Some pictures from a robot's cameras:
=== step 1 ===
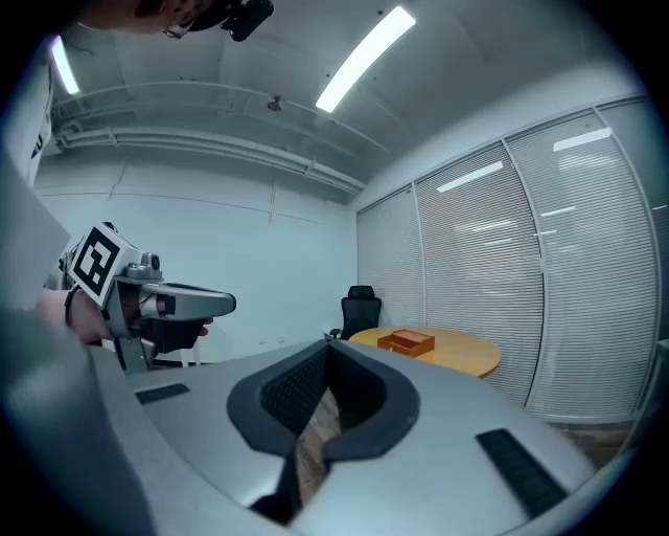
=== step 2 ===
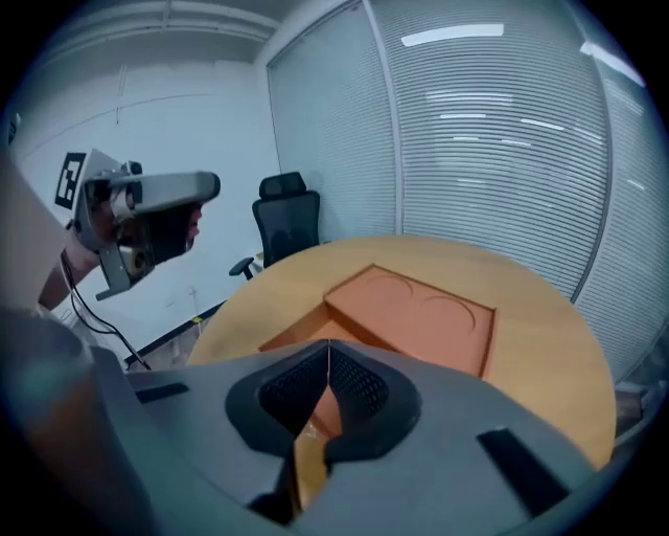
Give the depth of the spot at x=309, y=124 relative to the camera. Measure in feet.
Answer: Somewhere near 3.2 ft.
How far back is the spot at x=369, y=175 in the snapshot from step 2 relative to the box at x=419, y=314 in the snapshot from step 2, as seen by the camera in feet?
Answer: Looks like 2.2 ft.
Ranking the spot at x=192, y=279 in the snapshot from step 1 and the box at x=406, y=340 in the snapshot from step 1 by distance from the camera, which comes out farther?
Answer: The more distant is the spot at x=192, y=279 in the snapshot from step 1.
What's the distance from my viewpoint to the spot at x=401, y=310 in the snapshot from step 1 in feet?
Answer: Depth: 5.9 ft.
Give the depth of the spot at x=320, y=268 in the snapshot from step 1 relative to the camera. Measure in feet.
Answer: Close to 8.2 ft.
